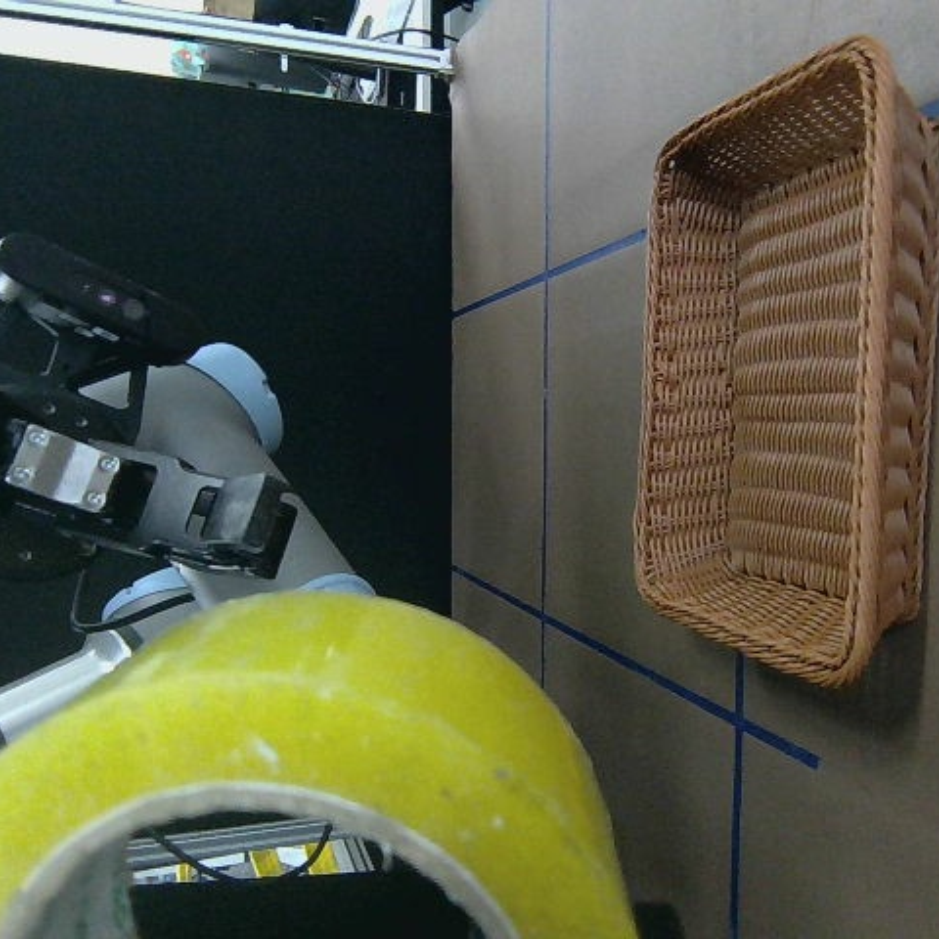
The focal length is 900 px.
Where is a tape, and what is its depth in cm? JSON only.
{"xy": [360, 713], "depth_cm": 9.7}
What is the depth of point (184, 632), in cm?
11.7
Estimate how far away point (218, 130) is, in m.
1.330
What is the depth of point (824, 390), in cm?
57.6
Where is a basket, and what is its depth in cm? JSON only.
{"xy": [795, 216], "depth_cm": 60.1}
